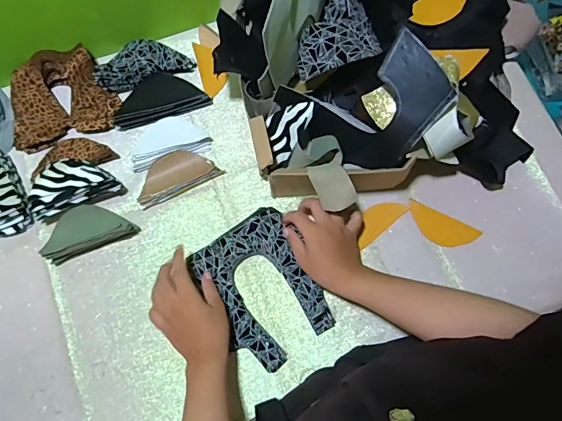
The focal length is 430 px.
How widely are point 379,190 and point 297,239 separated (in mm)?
149

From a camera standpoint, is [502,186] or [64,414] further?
[502,186]

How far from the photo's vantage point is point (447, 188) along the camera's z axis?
0.629m

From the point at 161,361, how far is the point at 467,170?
506mm

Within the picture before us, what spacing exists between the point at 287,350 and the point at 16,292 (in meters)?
0.389

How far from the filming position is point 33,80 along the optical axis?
0.663 meters

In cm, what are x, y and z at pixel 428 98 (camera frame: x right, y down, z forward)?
(16.9, -12.8, 49.3)

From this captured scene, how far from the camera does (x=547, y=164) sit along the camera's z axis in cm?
61.9

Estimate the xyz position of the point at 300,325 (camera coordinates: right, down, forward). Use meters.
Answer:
(0.026, 0.156, 0.579)

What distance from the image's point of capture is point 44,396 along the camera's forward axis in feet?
1.832

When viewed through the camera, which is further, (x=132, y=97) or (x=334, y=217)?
(x=132, y=97)

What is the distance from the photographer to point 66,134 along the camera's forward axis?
662 millimetres

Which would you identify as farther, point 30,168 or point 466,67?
point 30,168

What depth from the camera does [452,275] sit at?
59.6 centimetres

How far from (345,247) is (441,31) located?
1.082 feet

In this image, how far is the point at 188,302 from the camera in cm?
52.4

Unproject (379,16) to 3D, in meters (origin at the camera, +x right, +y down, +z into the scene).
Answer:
(0.130, -0.255, 0.565)

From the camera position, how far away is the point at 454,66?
512 mm

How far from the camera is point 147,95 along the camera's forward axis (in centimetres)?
65.0

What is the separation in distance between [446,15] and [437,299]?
38.2 cm

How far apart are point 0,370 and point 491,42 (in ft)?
2.606
